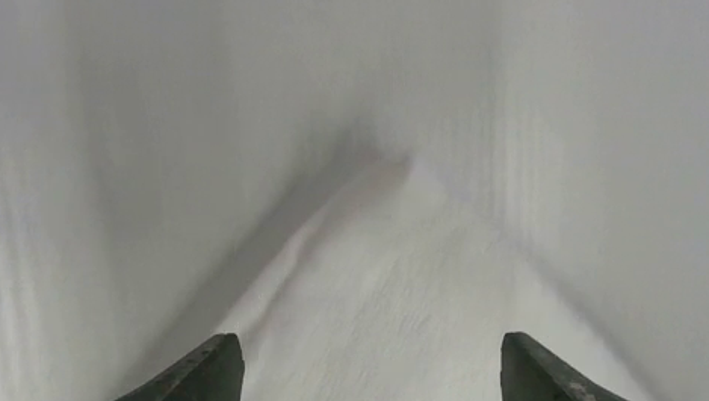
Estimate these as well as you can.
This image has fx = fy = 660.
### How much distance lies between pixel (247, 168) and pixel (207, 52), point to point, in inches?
1.3 in

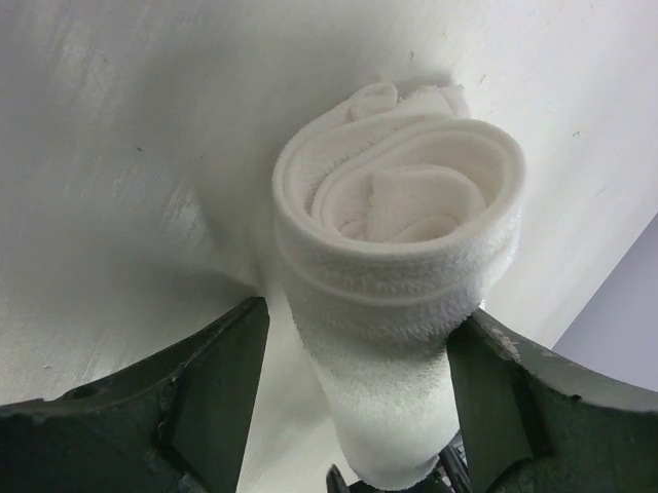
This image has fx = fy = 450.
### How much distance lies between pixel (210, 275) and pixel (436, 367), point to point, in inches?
2.9 in

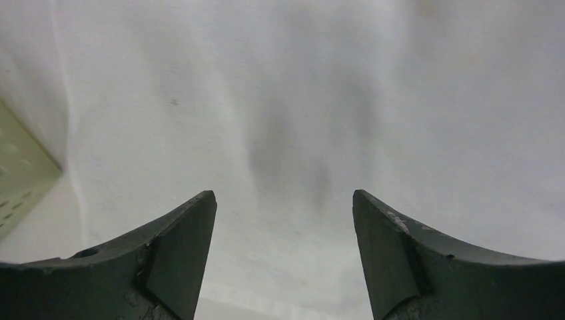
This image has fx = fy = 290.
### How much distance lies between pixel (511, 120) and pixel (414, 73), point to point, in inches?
2.2 in

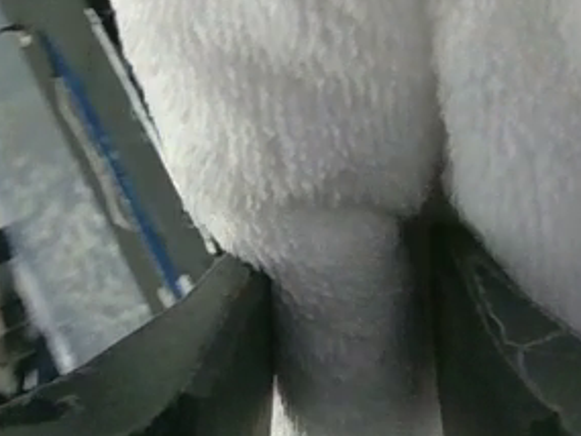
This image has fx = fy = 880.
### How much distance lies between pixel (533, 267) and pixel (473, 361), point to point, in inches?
1.2 in

